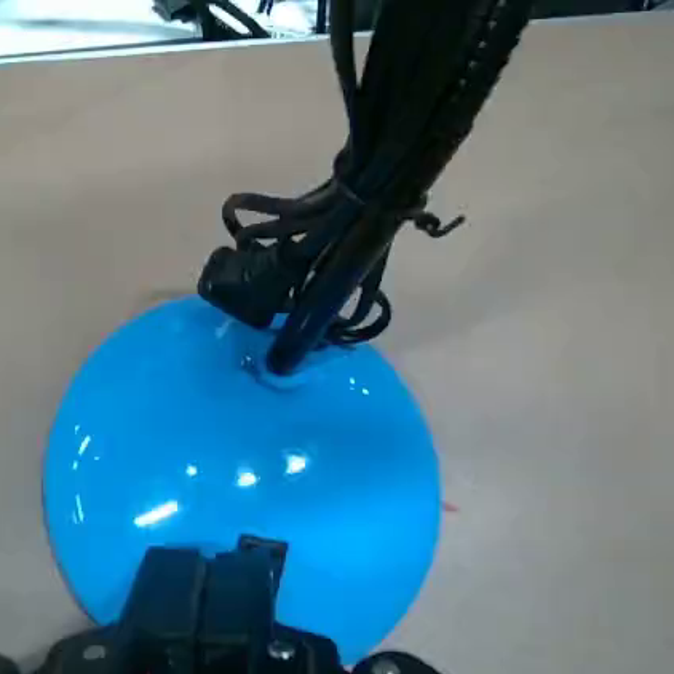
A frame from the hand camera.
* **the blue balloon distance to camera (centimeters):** 21.2
